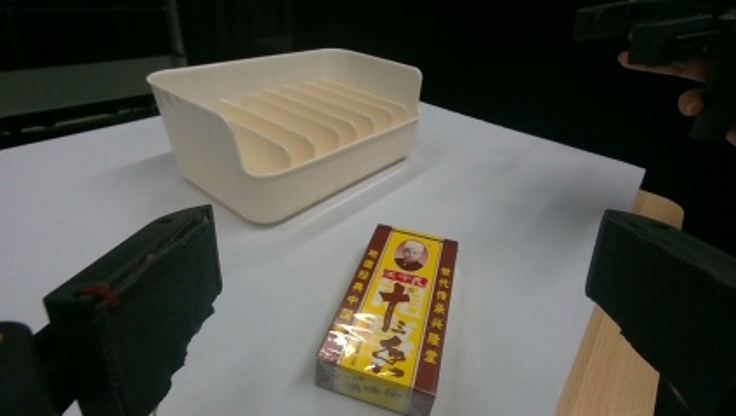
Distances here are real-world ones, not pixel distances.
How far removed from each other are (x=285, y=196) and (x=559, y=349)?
209 mm

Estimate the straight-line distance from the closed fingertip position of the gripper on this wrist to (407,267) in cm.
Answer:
12.9

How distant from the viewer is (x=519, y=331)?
232mm

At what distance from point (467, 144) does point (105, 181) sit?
0.39 meters

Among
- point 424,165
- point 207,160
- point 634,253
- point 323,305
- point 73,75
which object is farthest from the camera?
point 73,75

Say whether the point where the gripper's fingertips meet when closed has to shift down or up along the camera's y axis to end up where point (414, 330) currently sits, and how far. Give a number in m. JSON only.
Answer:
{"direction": "down", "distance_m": 0.056}

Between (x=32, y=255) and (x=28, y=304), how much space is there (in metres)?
0.05

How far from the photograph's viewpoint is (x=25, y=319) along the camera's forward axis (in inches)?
8.20

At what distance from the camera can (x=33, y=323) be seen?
207mm

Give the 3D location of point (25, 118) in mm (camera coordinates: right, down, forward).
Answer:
(-1561, -410, 1703)

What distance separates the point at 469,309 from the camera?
0.24 m

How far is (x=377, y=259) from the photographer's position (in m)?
0.24

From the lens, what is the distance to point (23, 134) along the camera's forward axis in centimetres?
170.1

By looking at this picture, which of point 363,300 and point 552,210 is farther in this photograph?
point 552,210

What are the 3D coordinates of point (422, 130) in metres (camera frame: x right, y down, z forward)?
(0.072, -0.103, 0.500)

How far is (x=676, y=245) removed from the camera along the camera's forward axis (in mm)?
69

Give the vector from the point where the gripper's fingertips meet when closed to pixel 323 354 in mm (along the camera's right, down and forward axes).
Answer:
(-31, 63, 68)

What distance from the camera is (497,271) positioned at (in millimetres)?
277

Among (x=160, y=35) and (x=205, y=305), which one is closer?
(x=205, y=305)

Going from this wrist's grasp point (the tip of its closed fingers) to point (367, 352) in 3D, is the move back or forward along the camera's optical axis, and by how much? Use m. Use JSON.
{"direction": "forward", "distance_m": 0.070}

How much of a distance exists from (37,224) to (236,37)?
93.64 inches

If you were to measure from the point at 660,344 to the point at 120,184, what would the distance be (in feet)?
1.25

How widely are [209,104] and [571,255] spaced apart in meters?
0.34

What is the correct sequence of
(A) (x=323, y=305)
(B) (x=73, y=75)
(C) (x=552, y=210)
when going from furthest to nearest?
(B) (x=73, y=75)
(C) (x=552, y=210)
(A) (x=323, y=305)

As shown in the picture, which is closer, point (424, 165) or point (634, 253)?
point (634, 253)

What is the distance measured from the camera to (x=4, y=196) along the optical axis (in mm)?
302

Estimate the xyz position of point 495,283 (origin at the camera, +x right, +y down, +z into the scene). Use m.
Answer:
(0.090, 0.053, 0.266)
